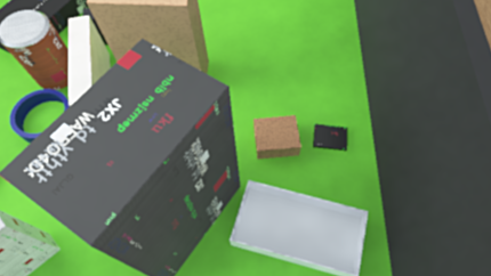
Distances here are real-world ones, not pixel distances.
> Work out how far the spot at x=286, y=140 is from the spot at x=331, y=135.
80 mm
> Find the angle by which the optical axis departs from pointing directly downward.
29°
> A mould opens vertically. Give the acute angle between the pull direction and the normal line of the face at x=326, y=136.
0°
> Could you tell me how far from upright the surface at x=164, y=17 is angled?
0°
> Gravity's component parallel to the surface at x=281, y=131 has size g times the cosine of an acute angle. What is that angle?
90°
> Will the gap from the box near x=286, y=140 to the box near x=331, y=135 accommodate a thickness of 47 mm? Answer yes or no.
no
